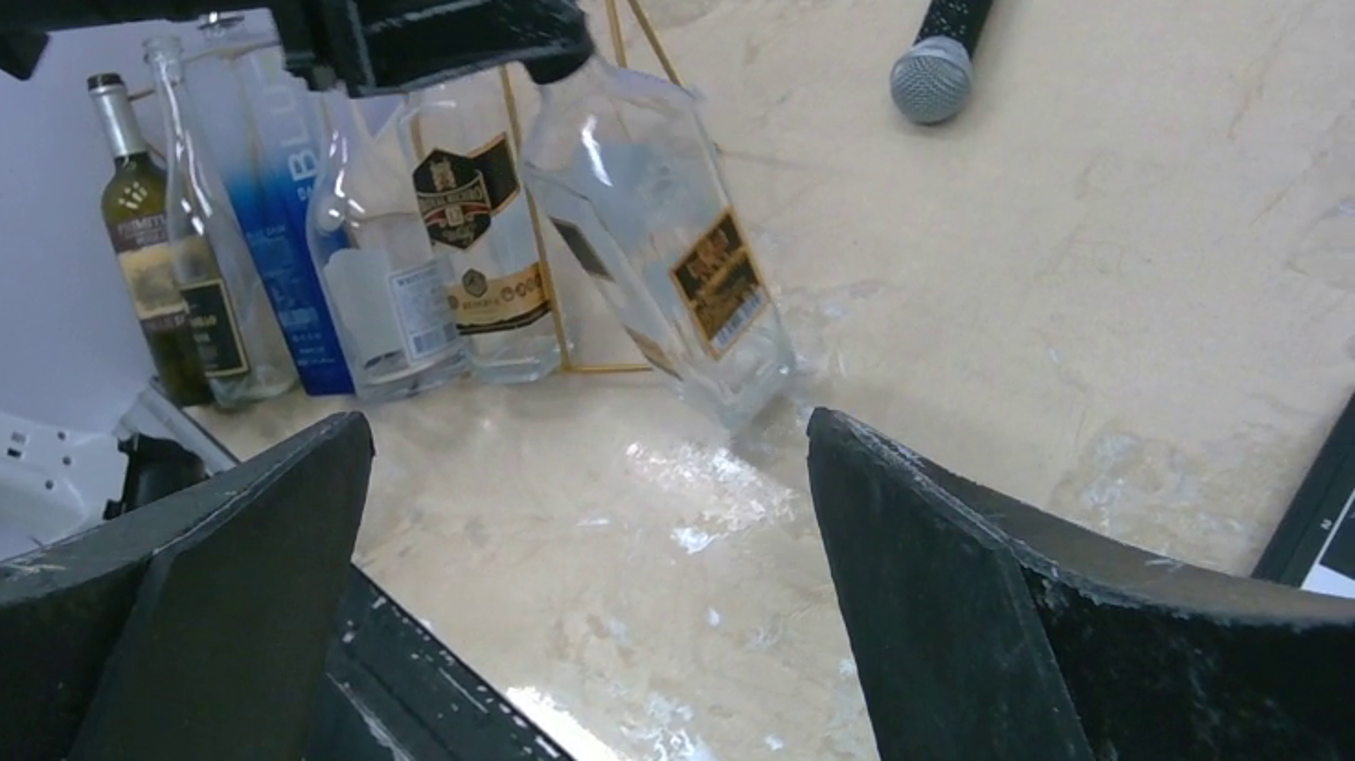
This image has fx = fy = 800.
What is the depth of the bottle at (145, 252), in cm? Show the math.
Real size ≈ 28.8 cm
Opposite edges: (108, 74), (178, 405)
Apparent size = √((178 - 108)² + (405 - 74)²) = 338 px
Distance from the camera = focal length · real size / apparent size = 800 · 28.8 / 338 = 68.2 cm
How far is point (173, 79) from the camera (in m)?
0.622
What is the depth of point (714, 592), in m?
0.457
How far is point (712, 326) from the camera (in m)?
0.351
